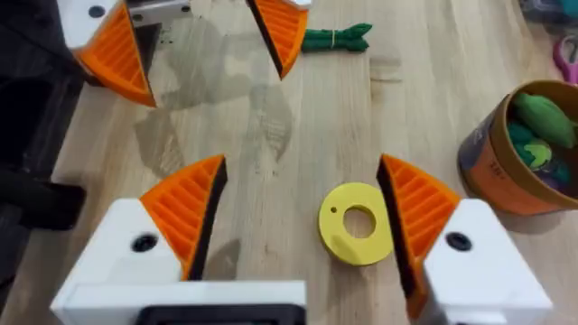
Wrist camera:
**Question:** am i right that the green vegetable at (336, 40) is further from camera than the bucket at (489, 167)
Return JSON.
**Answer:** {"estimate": true}

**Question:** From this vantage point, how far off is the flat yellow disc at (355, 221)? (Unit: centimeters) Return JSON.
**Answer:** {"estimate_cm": 37}

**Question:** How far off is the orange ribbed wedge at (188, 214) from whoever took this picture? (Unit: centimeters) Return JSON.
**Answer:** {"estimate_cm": 14}

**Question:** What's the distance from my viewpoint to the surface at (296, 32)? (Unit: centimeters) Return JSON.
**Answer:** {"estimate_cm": 26}

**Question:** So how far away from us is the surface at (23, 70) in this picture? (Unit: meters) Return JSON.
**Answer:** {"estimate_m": 1.34}

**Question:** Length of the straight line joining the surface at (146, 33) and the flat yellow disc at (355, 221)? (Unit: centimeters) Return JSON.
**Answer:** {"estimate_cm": 35}

